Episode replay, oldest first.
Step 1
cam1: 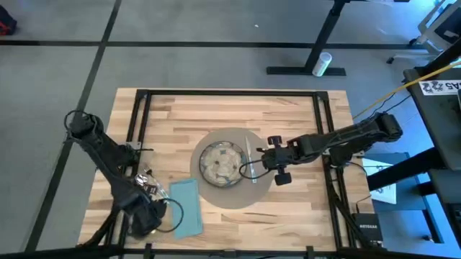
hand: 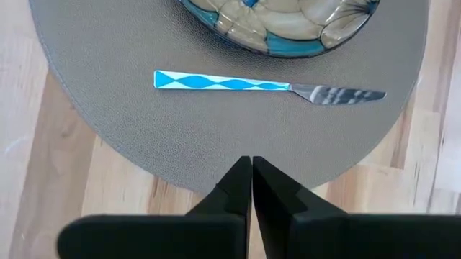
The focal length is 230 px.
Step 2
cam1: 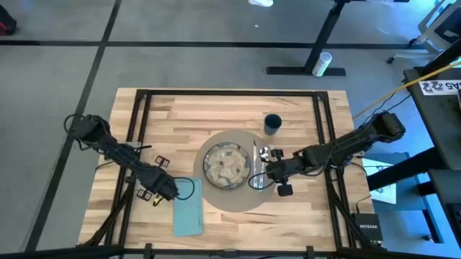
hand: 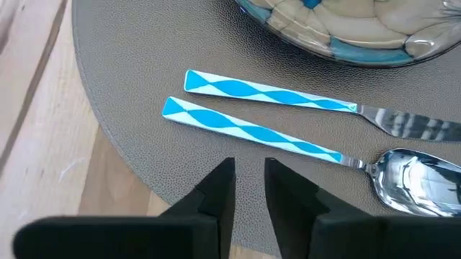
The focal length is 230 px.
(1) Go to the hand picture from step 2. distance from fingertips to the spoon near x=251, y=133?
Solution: about 5.3 cm
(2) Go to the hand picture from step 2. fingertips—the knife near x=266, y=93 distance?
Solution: about 7.0 cm
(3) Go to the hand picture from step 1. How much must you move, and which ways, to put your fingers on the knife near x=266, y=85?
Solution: right 2.4 cm, up 1.7 cm and forward 12.0 cm
